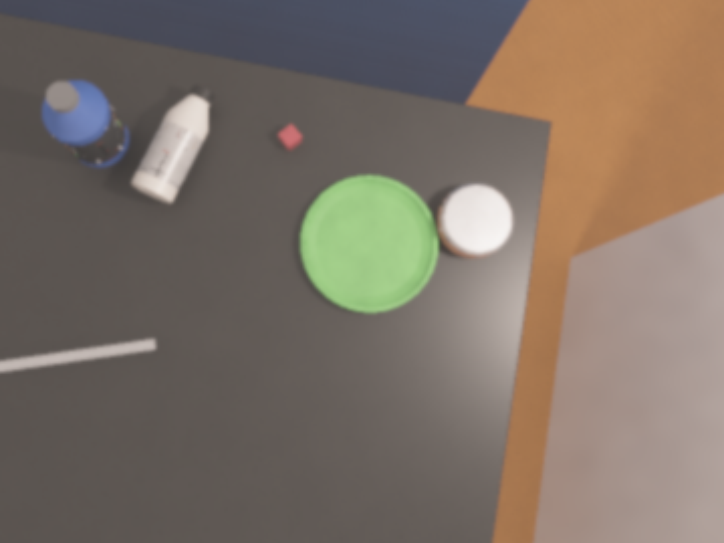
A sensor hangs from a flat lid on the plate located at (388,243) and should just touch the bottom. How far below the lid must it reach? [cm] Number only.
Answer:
1.0
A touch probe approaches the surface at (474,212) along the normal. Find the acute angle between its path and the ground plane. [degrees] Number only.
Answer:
90
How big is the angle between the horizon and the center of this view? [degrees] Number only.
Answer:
82
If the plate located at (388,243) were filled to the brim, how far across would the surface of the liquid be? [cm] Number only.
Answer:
15.2
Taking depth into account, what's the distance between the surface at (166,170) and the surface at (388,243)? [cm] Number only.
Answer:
27.2
